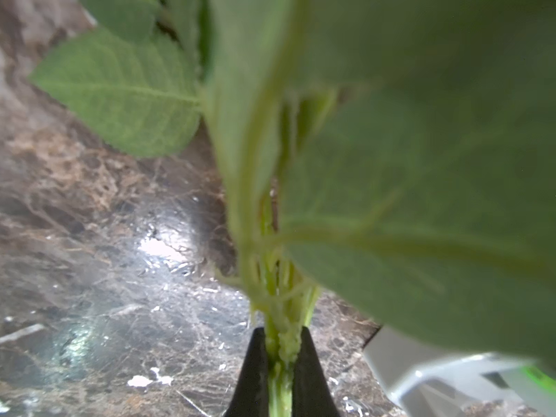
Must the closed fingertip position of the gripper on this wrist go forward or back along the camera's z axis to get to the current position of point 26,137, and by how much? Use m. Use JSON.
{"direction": "back", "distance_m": 0.022}

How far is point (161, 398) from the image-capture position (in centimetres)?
12.3

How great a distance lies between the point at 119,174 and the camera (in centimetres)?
8.2

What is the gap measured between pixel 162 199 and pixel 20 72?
0.051 m

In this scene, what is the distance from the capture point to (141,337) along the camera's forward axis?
107 millimetres

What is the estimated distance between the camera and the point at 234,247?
98mm

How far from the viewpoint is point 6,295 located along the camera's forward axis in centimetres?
9.1

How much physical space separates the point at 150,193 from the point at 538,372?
0.162m

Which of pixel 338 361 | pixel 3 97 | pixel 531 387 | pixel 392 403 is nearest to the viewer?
pixel 3 97

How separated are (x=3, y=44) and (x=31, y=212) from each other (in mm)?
48

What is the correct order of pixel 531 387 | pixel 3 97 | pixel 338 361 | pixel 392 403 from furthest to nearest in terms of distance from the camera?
pixel 392 403
pixel 338 361
pixel 531 387
pixel 3 97

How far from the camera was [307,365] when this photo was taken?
7.2cm

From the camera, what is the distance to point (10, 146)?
74 mm

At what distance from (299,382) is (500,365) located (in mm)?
89

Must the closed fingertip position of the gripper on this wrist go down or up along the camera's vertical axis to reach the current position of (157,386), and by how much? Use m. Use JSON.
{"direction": "down", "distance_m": 0.035}

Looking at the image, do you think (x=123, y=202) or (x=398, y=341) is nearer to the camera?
(x=123, y=202)

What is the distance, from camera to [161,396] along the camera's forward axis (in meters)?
0.122

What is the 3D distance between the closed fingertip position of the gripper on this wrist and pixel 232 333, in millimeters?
30

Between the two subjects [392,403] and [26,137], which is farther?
[392,403]

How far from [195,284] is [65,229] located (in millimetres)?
51

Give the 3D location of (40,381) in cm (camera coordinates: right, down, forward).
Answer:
(-11.0, 7.5, 10.7)

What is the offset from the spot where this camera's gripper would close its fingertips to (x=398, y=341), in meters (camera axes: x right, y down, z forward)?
(0.061, 0.013, 0.023)

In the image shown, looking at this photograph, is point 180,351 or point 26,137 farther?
point 180,351

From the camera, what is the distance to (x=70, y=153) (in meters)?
0.077

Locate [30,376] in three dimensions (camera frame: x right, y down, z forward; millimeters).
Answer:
(-113, 72, 106)

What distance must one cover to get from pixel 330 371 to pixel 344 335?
0.026m

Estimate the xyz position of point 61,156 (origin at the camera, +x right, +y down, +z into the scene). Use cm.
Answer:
(-7.2, -1.6, 7.7)
